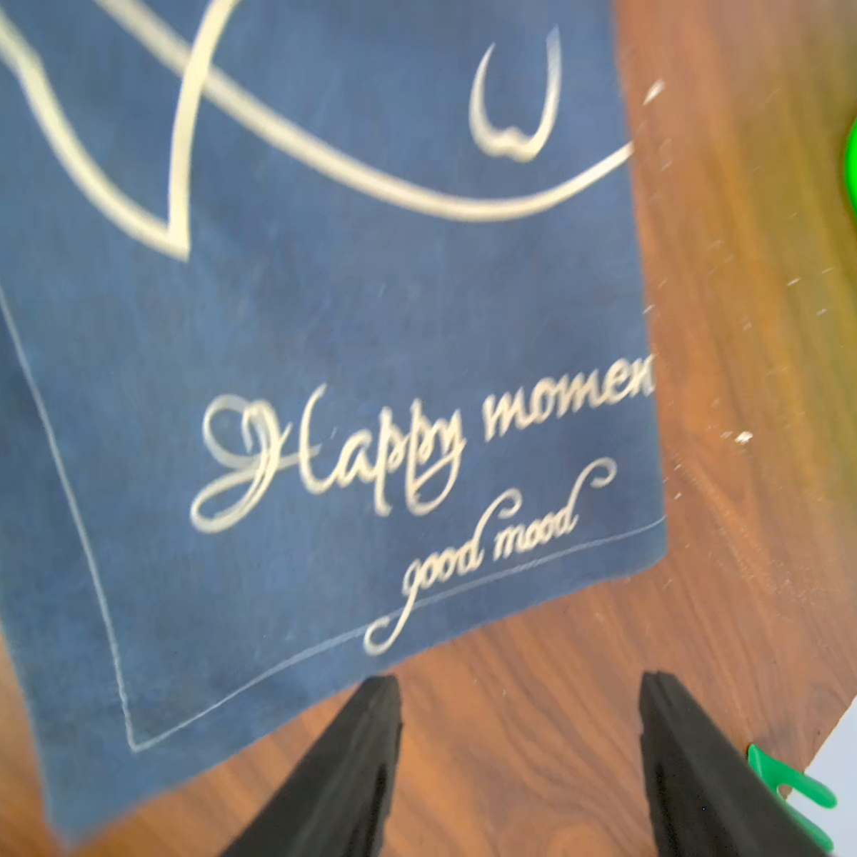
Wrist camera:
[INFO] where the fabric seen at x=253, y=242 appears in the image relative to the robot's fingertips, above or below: Above.
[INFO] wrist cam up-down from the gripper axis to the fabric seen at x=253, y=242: Up: 2.8 in.
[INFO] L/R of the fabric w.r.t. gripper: Left.
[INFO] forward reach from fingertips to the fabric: 3.4 in.
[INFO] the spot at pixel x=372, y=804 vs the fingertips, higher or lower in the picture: Lower.
